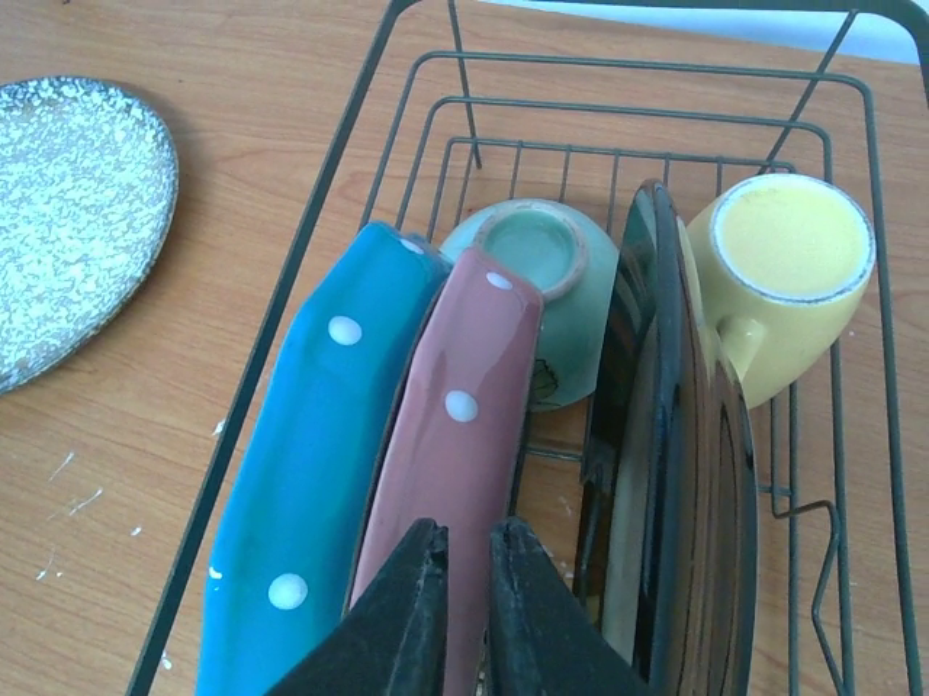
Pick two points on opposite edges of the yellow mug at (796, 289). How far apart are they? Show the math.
True size ≈ 7.2 cm
Endpoints: (743, 181), (826, 350)
Apparent size = √((826 - 743)² + (350 - 181)²) = 188 px
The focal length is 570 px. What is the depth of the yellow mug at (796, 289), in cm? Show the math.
Depth = focal length · true size / apparent size = 570 · 7.2 / 188 = 21.8 cm
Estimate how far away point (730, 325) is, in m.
0.212
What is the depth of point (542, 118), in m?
0.397
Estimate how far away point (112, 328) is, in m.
0.364
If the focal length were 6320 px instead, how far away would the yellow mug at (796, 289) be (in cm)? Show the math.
Depth = focal length · true size / apparent size = 6320 · 7.2 / 188 = 242.0 cm
